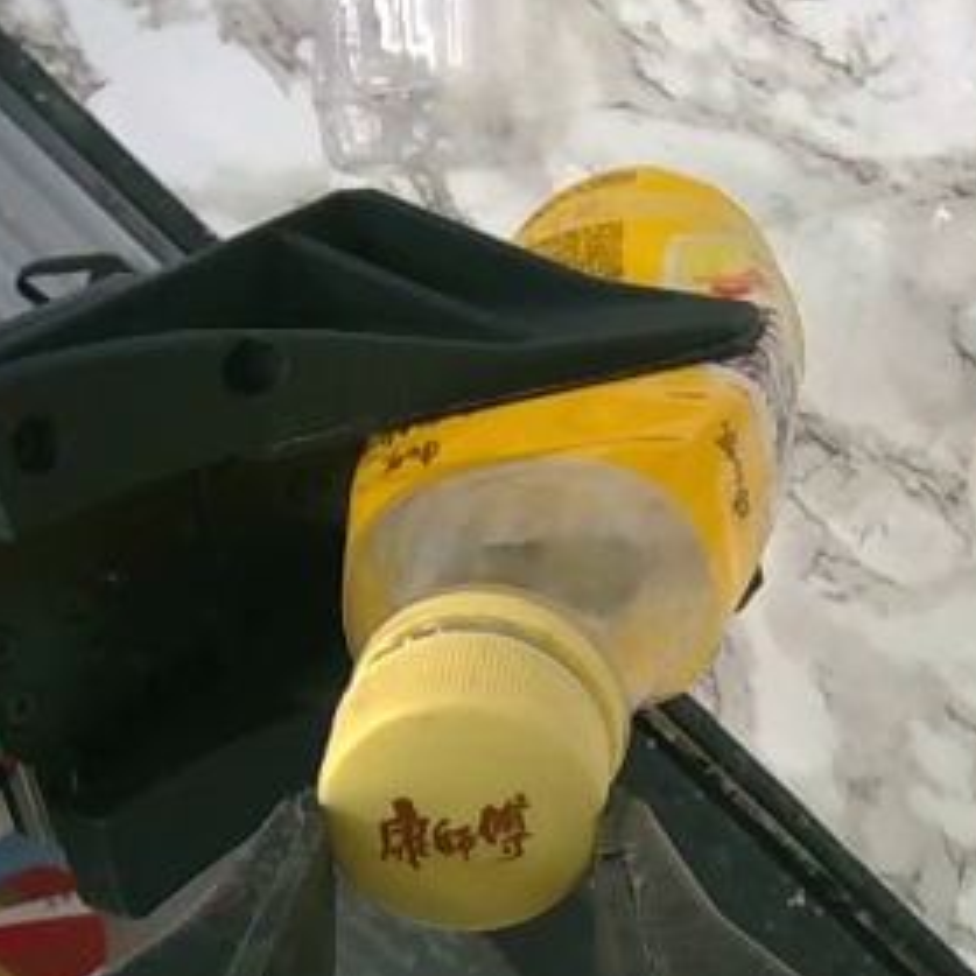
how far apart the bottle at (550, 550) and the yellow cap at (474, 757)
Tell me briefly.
roughly 54 millimetres

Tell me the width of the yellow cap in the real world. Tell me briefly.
28 millimetres

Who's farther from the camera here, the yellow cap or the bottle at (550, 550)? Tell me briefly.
That would be the bottle.

